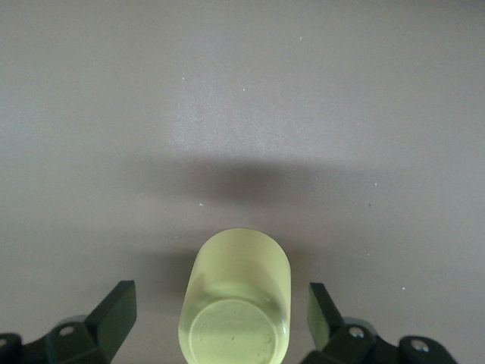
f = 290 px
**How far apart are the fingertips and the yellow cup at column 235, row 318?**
0.9in

